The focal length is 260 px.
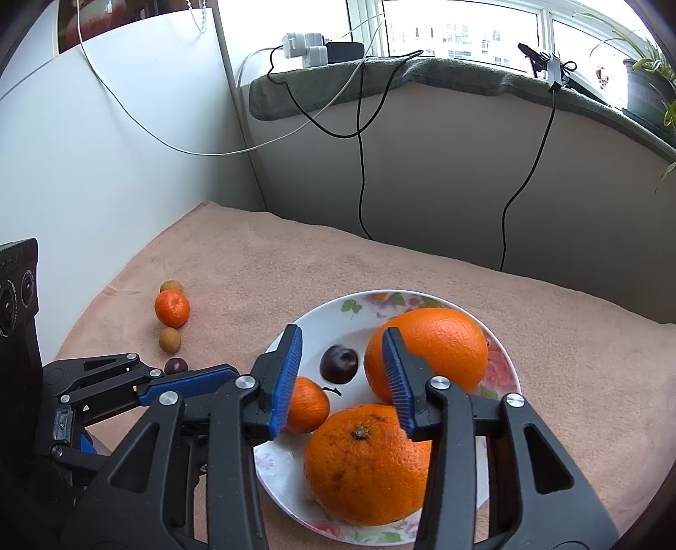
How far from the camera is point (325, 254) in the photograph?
284 mm

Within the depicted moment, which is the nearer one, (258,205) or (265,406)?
(265,406)

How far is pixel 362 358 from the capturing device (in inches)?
7.40

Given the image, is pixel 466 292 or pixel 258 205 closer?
pixel 466 292

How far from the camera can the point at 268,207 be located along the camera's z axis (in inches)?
23.00

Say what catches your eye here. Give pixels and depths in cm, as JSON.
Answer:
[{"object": "plate", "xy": [505, 372], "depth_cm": 13.7}, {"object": "loose mandarin", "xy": [170, 287], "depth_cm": 25.8}, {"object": "cloth", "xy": [225, 303], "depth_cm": 25.7}]

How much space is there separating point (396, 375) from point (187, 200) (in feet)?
1.527

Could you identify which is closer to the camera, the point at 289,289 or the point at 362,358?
the point at 362,358

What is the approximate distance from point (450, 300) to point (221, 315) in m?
0.223

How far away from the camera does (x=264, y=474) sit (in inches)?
4.42

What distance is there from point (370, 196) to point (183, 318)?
325 mm

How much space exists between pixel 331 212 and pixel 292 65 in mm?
317

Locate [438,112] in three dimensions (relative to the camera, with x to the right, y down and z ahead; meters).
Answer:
(0.126, -0.197, 0.273)

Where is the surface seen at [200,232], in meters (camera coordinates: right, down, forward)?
(-0.218, -0.053, 0.364)

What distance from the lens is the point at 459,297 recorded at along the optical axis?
22.1 cm

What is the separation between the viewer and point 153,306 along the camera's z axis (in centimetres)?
26.7

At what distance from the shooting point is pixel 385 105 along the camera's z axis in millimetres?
300

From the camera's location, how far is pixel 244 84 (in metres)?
0.390
